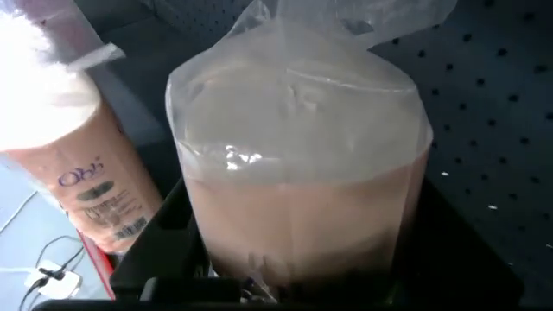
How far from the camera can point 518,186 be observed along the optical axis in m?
0.244

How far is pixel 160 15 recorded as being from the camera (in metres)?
0.659

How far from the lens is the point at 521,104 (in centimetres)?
21.8

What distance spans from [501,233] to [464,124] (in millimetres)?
113

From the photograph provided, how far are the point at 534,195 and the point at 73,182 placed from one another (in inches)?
14.16

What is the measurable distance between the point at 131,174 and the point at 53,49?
0.369 feet

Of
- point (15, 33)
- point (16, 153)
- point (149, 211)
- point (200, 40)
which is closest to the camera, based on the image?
point (16, 153)

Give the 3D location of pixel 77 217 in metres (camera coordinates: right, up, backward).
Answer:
(-0.157, -0.048, -0.231)

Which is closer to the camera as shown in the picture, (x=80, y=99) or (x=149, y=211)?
(x=80, y=99)

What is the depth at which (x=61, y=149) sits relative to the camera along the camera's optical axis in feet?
0.579

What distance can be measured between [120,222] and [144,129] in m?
0.213

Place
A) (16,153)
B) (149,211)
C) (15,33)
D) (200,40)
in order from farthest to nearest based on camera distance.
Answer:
1. (200,40)
2. (149,211)
3. (15,33)
4. (16,153)

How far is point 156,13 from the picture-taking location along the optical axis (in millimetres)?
660

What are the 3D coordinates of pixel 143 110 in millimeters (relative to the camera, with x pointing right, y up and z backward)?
(-209, 78, -463)

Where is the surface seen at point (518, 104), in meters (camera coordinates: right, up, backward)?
(0.191, 0.042, -0.219)

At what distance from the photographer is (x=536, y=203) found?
23.9cm

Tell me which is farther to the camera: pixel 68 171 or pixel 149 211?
pixel 149 211

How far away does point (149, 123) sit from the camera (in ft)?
1.457

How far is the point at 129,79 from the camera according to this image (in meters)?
0.514

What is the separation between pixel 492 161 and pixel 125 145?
1.029ft

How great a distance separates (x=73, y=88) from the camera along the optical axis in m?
0.186

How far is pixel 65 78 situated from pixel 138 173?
0.300ft

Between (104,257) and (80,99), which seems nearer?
(80,99)
